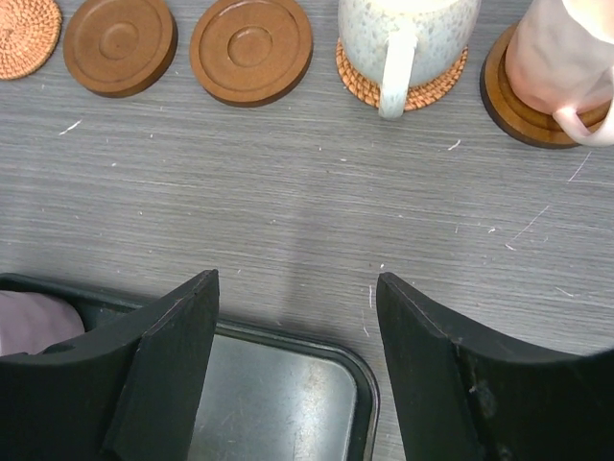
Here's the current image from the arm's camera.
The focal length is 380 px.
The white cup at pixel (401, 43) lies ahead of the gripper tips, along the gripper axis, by 15.1 centimeters.
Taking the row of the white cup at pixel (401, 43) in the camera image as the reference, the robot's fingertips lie below it.
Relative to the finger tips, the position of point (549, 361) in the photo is lower.
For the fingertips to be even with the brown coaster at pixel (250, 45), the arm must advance 25.6 centimeters.
